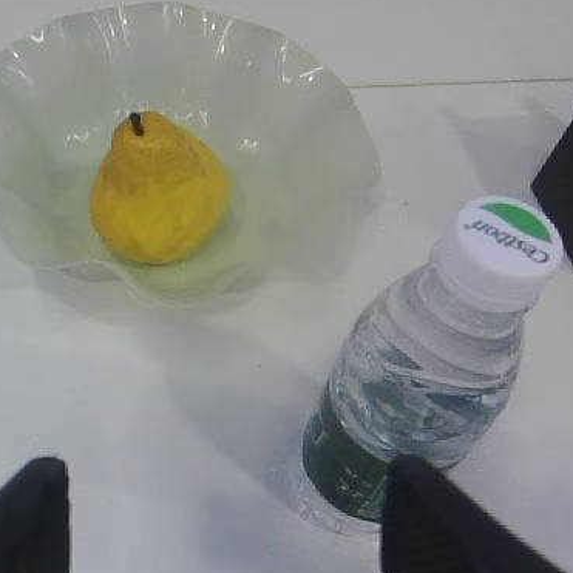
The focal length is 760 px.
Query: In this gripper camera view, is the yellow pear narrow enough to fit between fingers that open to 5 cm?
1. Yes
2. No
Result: 2
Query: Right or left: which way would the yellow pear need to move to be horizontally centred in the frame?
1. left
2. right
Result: 2
